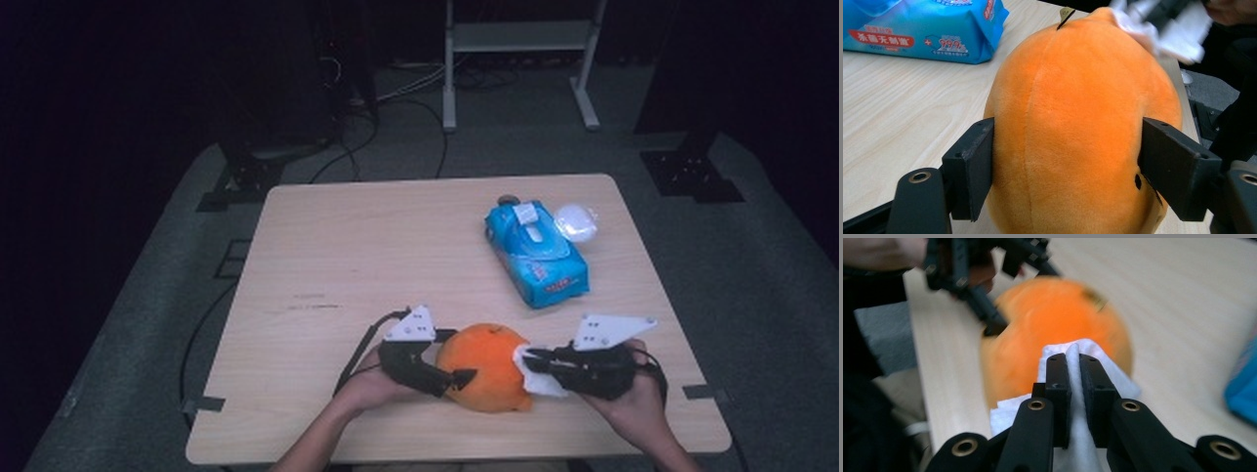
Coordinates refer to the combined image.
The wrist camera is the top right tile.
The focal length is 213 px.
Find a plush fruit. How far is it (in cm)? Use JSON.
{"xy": [1072, 131], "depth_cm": 7.5}
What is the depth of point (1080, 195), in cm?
7.3
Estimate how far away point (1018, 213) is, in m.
0.076
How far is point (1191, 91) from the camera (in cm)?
149.4
